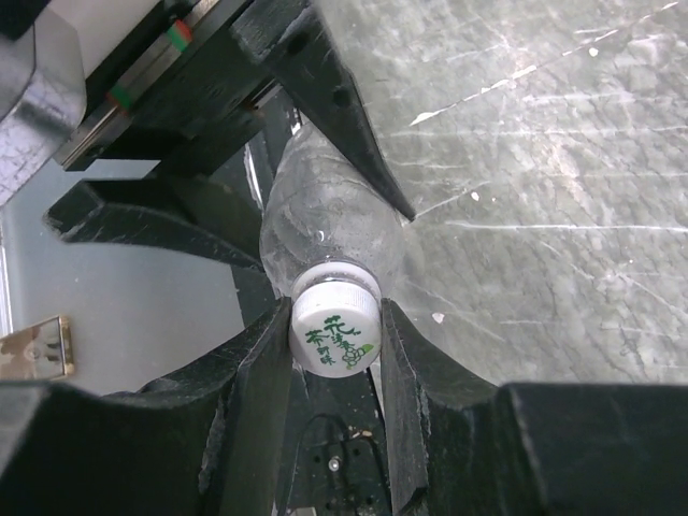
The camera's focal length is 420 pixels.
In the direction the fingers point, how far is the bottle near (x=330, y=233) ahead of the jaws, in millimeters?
23
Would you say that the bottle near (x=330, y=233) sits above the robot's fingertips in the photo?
yes
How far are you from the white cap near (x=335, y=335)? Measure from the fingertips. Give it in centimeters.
2.4
